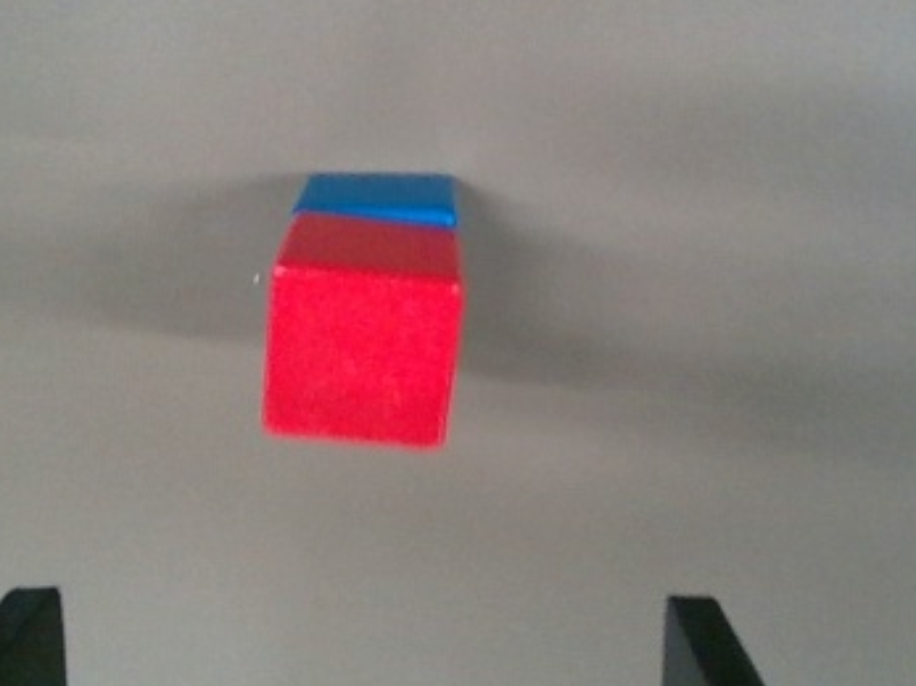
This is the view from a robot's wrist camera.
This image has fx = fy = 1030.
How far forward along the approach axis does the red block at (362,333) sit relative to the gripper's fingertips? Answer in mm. ~112 mm
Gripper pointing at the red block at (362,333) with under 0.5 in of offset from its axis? nope
